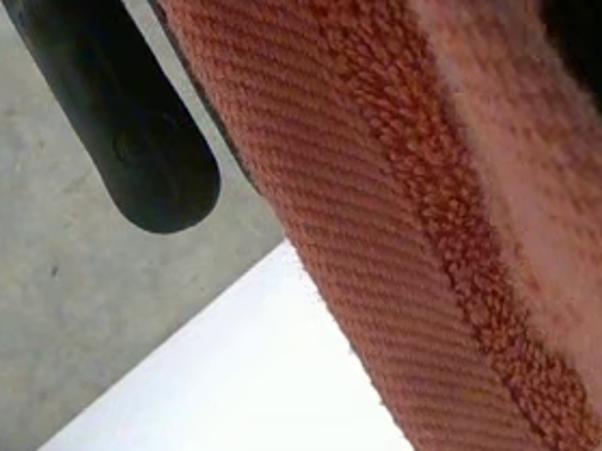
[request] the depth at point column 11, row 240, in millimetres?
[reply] About 655 mm.
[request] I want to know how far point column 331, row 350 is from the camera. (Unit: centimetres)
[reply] About 50.3 cm.
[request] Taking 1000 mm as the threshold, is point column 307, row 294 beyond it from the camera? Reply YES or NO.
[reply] NO.
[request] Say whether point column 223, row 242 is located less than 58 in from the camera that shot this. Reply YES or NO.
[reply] YES.
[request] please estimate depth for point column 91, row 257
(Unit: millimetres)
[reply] About 677 mm.
